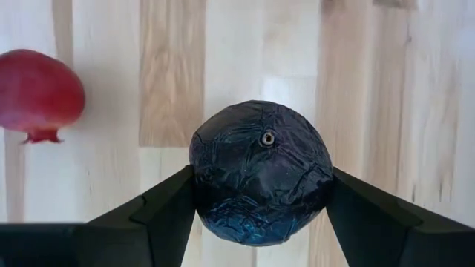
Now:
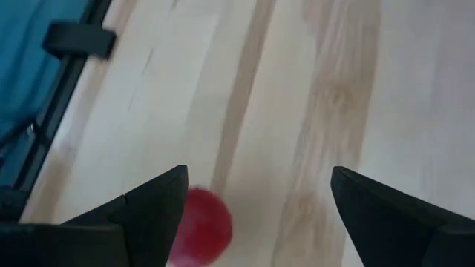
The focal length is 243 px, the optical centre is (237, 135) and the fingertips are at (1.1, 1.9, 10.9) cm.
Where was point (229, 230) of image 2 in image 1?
[81, 93]
